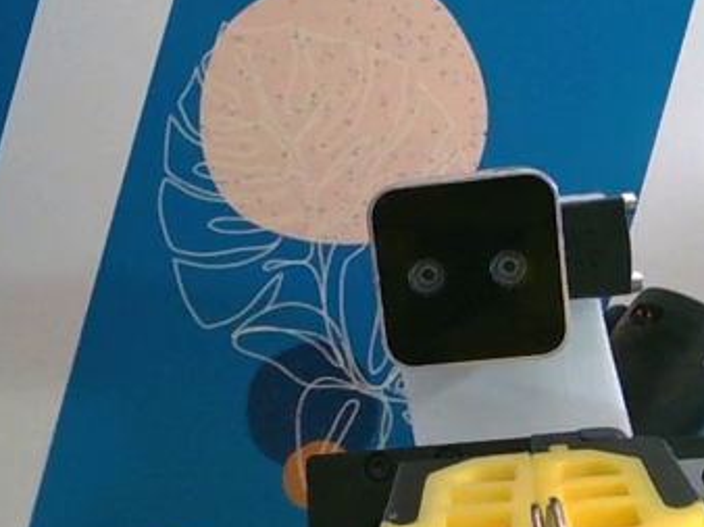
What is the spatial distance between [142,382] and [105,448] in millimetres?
65

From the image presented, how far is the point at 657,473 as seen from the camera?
0.453 ft

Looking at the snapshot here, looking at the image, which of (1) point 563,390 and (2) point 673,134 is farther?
(2) point 673,134

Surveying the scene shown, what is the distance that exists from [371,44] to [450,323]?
536 millimetres

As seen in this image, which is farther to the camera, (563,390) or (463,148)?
(463,148)

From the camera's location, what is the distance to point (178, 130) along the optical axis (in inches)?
27.29

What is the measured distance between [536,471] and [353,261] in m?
0.536

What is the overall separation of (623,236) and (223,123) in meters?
0.544

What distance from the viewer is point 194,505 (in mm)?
687

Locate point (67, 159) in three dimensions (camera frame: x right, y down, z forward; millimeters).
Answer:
(-239, -87, 700)

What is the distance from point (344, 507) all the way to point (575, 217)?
82mm

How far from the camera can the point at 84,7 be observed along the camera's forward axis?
0.701 meters

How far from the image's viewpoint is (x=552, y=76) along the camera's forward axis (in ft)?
2.194

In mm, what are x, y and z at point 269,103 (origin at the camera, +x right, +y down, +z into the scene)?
(-68, -133, 687)

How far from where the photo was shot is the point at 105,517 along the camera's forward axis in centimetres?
69.3

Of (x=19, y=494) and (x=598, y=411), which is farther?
(x=19, y=494)

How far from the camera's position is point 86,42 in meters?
0.700

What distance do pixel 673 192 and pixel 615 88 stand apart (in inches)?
3.84

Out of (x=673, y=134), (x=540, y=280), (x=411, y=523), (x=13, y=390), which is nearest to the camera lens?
(x=411, y=523)

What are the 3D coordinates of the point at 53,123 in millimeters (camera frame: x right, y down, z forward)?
(-252, -117, 702)

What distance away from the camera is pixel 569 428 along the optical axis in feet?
0.622

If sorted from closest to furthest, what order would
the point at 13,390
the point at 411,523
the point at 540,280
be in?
the point at 411,523, the point at 540,280, the point at 13,390

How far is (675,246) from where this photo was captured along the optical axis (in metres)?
0.657
